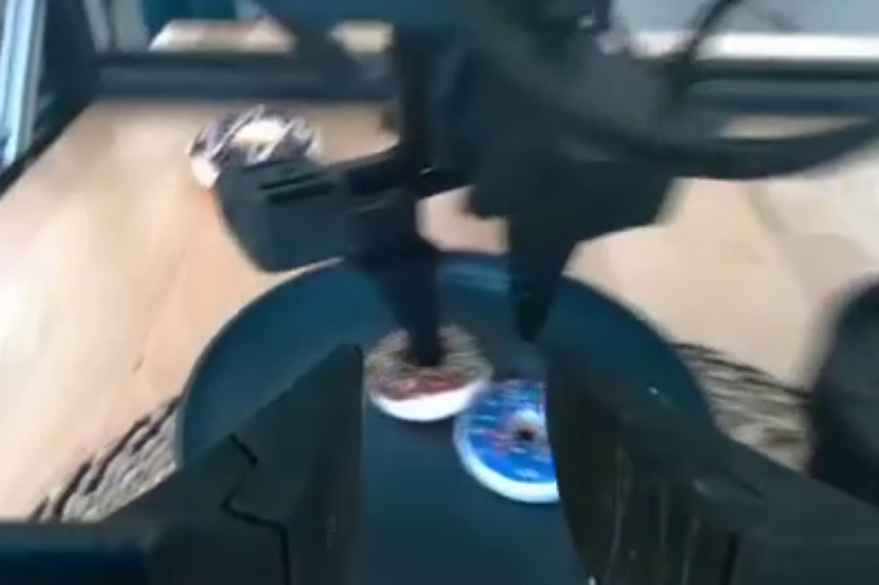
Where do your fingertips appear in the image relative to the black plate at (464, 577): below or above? In the image, the fingertips are above the black plate at (464, 577).
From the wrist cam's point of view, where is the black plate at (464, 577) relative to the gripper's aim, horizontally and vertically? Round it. Translate 2cm to the right and 12cm down.
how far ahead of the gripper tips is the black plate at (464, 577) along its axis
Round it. 9cm more.
